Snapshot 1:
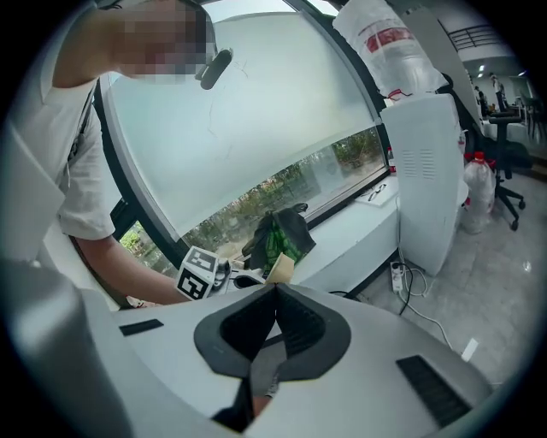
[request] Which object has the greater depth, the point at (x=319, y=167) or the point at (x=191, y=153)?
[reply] the point at (x=319, y=167)
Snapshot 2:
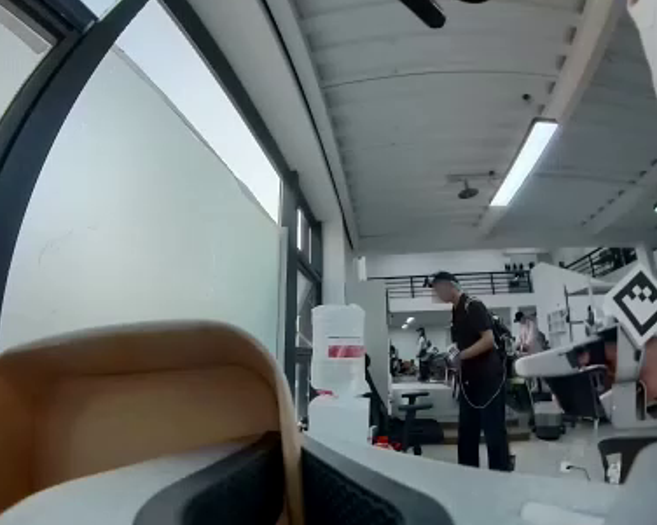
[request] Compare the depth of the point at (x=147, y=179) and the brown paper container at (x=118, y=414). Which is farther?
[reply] the point at (x=147, y=179)
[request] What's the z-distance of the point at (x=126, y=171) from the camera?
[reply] 68.2 cm
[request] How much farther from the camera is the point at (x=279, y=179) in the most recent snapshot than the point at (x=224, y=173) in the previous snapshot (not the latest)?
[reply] 160.0 cm
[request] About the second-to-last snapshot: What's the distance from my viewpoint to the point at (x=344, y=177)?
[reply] 87.6 cm
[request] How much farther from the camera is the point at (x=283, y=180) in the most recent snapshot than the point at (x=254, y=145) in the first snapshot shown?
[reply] 164.7 cm
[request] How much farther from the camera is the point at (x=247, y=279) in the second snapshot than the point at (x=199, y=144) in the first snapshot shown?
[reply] 87.6 cm
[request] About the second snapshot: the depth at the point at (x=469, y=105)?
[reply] 200.9 cm
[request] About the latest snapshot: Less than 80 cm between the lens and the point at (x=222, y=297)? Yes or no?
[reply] no
